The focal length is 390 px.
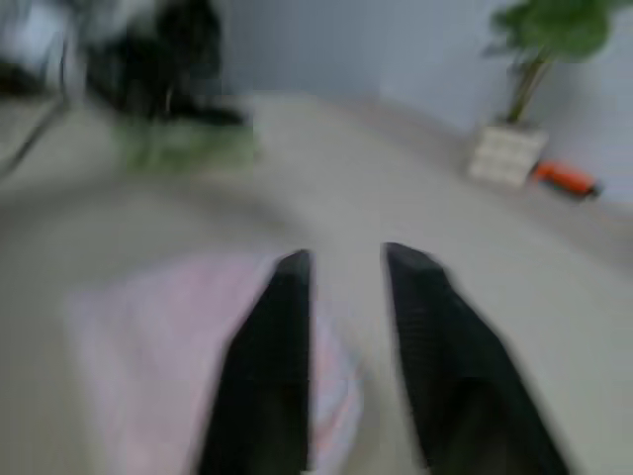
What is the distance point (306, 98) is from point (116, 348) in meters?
0.680

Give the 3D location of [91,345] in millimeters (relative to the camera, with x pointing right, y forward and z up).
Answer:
(-141, 244, -70)

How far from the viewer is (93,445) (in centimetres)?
19.6

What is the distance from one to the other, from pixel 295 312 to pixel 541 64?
1.958ft

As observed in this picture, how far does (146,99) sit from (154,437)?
0.218 meters

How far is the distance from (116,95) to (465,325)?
285 mm

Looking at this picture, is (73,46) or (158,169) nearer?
(73,46)

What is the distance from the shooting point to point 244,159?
1.628 ft

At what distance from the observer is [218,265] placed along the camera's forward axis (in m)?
0.319

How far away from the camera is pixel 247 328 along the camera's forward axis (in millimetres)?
69

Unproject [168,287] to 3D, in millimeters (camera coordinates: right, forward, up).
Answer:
(-109, 291, -39)

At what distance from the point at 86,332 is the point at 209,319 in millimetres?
78

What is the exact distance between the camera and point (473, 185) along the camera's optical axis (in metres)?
0.568

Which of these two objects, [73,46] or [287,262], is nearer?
[287,262]

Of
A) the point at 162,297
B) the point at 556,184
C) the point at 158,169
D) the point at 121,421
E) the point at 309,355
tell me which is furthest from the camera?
the point at 556,184

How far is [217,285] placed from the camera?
0.298 meters

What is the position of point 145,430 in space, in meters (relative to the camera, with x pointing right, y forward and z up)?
(-0.090, 0.205, -0.104)

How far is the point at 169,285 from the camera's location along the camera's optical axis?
293 mm

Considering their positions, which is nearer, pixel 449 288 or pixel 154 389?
pixel 449 288

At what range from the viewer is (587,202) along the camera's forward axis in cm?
58.1

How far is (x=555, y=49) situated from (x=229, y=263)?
1.427 ft

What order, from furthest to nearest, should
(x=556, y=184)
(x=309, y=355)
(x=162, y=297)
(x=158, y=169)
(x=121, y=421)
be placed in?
(x=556, y=184)
(x=158, y=169)
(x=162, y=297)
(x=121, y=421)
(x=309, y=355)

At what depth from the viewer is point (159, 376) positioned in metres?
0.232
